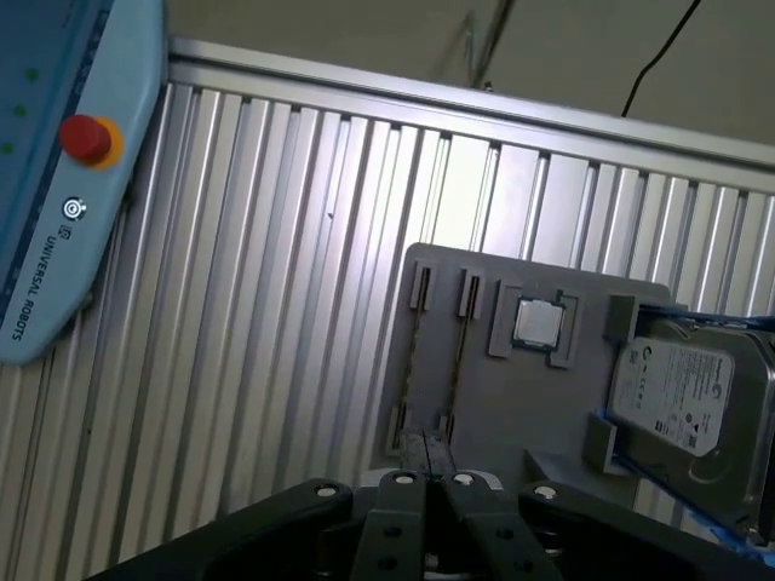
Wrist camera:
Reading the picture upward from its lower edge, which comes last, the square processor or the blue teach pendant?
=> the blue teach pendant
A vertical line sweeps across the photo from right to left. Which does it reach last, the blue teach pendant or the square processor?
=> the blue teach pendant
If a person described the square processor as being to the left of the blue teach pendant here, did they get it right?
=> no
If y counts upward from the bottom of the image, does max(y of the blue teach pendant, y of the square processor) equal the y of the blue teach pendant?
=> yes
